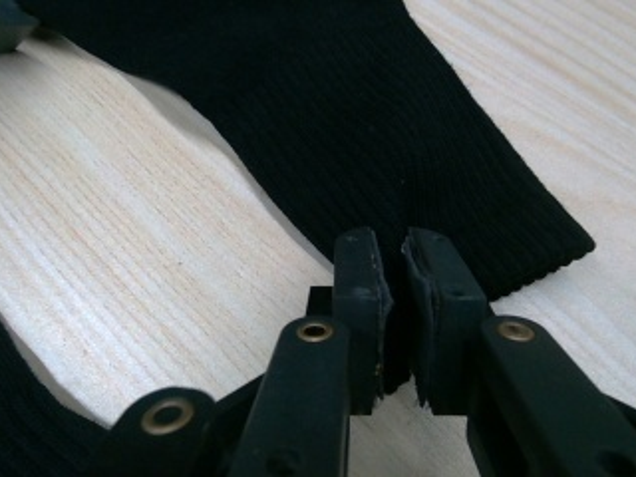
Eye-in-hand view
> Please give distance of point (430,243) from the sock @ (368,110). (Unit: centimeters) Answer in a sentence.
They're about 4.7 cm apart.
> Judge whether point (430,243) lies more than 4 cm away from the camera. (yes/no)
Yes.
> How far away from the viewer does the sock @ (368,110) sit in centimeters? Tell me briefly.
About 11.6 cm from the camera.
